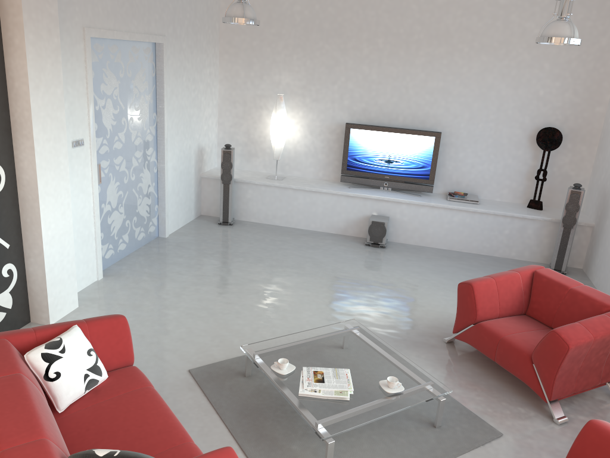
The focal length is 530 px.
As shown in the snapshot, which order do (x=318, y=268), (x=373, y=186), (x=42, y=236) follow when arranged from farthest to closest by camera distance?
(x=373, y=186), (x=318, y=268), (x=42, y=236)

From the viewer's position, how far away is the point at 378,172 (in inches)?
304

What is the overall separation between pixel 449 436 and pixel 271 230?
4522 mm

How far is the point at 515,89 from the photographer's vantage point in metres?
7.21

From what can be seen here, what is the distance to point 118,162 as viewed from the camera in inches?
234

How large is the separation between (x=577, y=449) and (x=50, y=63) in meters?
4.56

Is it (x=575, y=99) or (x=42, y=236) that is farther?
(x=575, y=99)

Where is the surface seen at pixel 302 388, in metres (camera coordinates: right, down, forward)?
(-0.02, 1.07, 3.56)

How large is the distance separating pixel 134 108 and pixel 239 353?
326 centimetres

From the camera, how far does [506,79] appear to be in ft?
23.6

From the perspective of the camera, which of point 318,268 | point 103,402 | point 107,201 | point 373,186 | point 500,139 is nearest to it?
point 103,402

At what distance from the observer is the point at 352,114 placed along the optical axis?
25.6 feet

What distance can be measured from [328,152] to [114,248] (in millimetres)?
3508

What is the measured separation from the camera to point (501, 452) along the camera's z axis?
357 centimetres

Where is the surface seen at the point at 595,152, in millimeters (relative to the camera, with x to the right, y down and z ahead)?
(3958, -1035, 7200)

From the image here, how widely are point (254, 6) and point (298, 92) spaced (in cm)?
137

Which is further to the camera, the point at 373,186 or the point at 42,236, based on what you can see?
the point at 373,186

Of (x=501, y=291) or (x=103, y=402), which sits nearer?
(x=103, y=402)

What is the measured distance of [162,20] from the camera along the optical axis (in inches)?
246

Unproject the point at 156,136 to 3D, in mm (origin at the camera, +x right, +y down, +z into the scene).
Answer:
(-1881, -1165, 6686)

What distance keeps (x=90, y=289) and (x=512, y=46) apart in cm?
607

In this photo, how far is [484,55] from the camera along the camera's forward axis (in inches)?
282

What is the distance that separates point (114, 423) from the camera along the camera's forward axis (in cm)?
301
